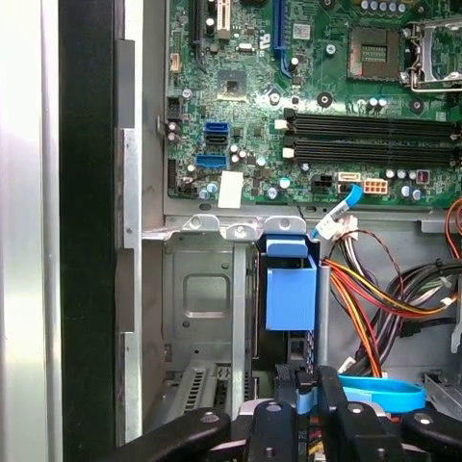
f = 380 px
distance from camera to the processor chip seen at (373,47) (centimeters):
29
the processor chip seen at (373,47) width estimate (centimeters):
4
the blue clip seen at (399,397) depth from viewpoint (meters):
0.15
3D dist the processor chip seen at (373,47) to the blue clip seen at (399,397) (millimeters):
255
